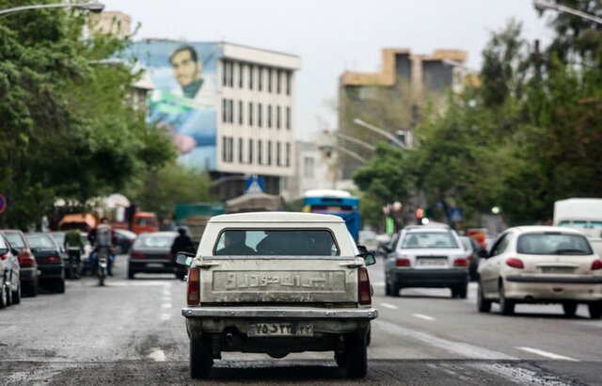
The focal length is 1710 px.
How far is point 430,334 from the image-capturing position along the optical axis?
2256cm

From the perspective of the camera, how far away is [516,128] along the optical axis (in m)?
78.1

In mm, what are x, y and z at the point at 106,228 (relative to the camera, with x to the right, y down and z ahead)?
(-5663, 1028, 49812)

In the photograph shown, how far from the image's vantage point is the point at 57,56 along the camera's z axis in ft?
144

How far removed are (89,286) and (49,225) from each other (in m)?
22.6

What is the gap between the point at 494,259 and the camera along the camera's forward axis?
29969mm

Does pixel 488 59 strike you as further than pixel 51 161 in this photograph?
Yes

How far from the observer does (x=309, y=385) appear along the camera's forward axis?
46.9ft

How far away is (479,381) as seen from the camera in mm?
14680

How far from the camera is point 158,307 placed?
3069 cm

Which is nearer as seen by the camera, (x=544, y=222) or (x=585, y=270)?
(x=585, y=270)

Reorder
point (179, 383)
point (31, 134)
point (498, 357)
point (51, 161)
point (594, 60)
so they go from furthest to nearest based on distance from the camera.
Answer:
point (594, 60)
point (51, 161)
point (31, 134)
point (498, 357)
point (179, 383)

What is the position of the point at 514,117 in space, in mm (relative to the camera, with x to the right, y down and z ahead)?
(9734, -3460, 78062)

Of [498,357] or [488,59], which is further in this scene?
[488,59]

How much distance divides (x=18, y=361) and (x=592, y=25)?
5659 centimetres

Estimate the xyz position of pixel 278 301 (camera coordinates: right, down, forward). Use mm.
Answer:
(-189, 928, 14602)

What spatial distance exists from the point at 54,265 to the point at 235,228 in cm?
2458

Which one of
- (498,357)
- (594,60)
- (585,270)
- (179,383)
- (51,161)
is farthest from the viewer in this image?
(594,60)

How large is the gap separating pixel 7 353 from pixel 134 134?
151 feet

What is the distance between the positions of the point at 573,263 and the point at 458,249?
9786 mm

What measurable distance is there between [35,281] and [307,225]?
2222 centimetres

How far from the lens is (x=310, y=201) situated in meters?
60.8

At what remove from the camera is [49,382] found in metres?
14.4
